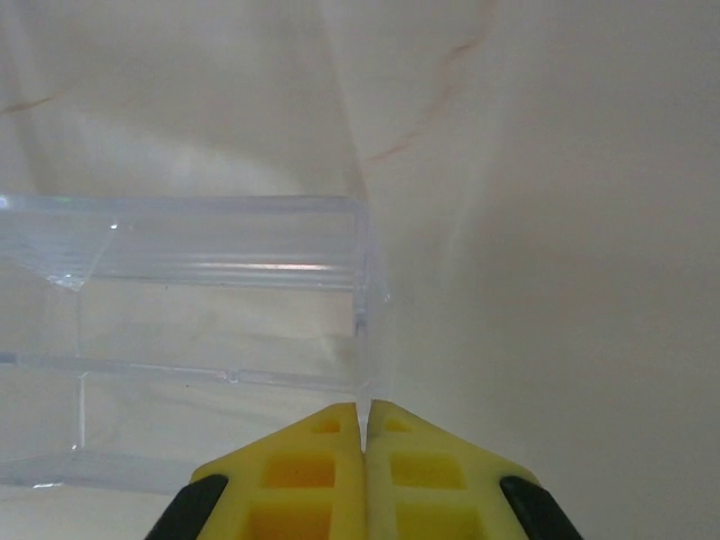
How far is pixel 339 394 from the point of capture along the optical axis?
14.7cm

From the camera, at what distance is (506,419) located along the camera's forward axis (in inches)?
5.26

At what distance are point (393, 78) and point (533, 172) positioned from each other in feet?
0.167

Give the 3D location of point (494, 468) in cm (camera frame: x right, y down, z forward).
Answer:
(2.0, 2.9, 6.5)

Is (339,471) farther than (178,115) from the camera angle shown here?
No

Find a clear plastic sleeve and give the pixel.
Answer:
[204,326]

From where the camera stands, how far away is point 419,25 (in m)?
0.131

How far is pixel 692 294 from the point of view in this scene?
0.119 m

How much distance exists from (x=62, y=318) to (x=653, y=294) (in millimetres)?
204

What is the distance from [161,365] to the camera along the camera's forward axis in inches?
6.40

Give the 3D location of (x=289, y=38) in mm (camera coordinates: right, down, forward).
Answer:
(-22, -75, 142)

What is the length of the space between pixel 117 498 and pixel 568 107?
0.696 ft

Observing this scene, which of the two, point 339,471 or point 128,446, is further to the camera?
point 128,446

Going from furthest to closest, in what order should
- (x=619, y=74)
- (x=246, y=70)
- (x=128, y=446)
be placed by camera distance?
(x=128, y=446), (x=246, y=70), (x=619, y=74)

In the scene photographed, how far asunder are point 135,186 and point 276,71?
0.067m

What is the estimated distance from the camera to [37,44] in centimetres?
16.7

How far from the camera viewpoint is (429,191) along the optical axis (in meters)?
0.135

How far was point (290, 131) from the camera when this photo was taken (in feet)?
0.473
